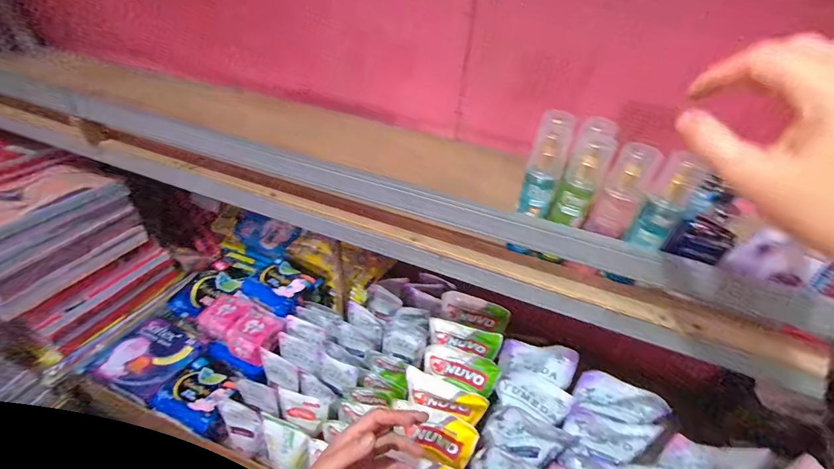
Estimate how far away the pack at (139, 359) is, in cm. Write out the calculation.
Opposite edges: (88, 376), (205, 343)
Physical span ≈ 23.2 cm
Span in pixels = √((205 - 88)² + (376 - 343)²) = 122 px
Focal length ≈ 370 px
Distance = focal length × physical span / span in pixels = 370 × 23.2 / 122 = 70.4 cm
